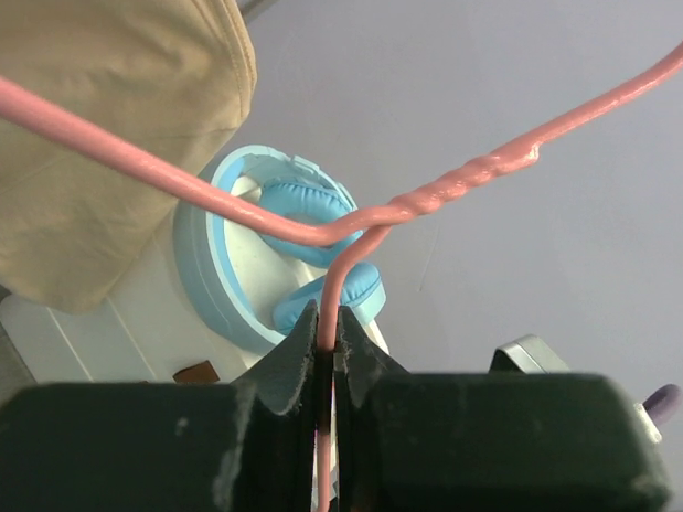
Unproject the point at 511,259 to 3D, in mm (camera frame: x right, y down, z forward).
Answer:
(234, 5, 597)

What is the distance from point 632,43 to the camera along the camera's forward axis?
50.2cm

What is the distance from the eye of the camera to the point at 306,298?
0.367 metres

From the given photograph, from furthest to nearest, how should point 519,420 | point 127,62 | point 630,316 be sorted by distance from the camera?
point 630,316 → point 127,62 → point 519,420

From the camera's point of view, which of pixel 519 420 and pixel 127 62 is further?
pixel 127 62

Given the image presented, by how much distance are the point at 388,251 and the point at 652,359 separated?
377 mm

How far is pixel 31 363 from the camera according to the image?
0.424m

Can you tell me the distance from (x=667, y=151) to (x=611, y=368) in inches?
11.23

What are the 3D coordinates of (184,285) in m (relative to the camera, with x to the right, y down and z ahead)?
(-0.113, 0.021, 0.311)

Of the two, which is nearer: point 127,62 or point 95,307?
point 127,62

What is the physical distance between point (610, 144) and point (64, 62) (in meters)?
0.567

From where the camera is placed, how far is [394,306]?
0.665 meters

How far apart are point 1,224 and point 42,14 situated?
0.145m

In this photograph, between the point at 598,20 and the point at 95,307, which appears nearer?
the point at 95,307

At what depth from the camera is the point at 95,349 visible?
38.9 centimetres

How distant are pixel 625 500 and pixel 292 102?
26.46 inches

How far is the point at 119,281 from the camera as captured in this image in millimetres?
354

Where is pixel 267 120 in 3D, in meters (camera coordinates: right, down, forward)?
(-0.114, -0.208, 0.667)

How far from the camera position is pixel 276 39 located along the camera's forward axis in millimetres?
636

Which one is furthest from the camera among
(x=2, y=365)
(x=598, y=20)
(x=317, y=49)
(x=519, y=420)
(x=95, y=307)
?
(x=317, y=49)

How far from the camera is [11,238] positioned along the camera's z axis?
0.291 meters

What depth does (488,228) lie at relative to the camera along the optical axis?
598 mm

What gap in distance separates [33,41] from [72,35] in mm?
23
